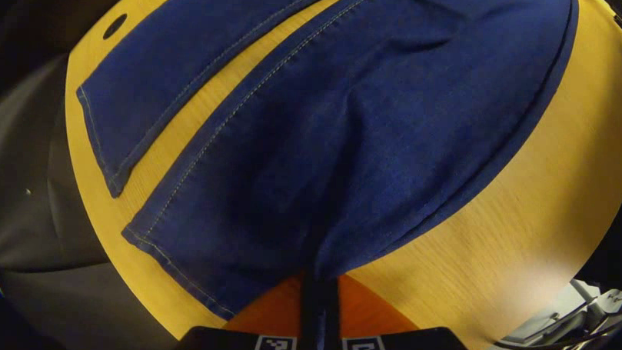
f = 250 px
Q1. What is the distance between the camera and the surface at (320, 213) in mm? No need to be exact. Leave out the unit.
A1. 161

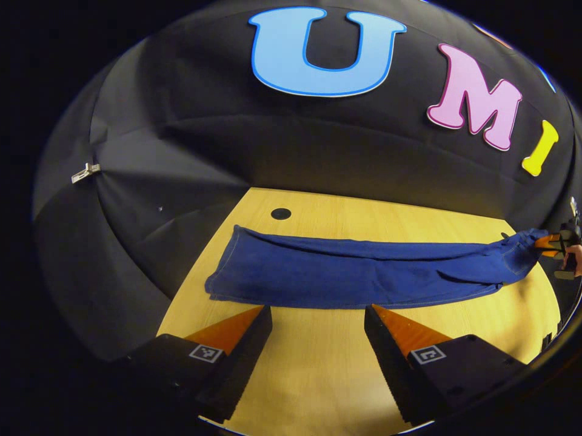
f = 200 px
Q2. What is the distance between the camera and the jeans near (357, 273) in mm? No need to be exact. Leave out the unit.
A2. 348

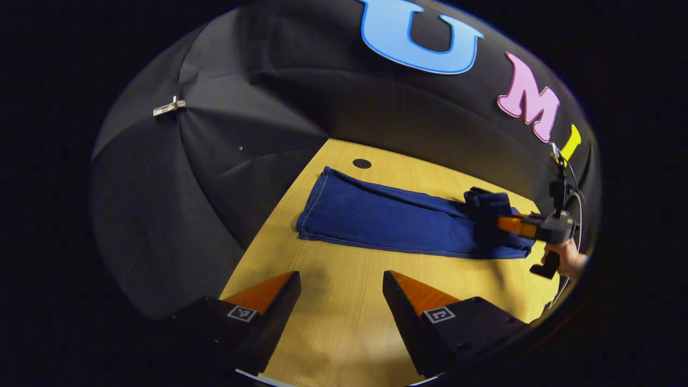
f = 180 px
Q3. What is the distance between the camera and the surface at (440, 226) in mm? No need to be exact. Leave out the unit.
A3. 336

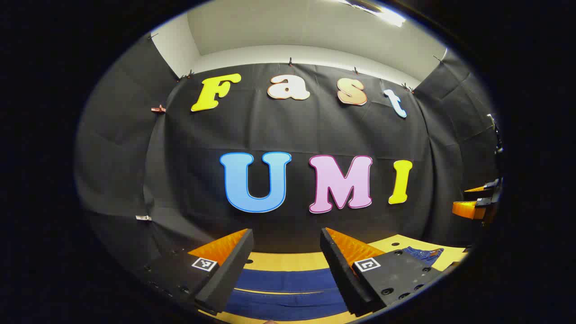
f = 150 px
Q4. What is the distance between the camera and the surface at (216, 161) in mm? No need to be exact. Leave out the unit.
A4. 657

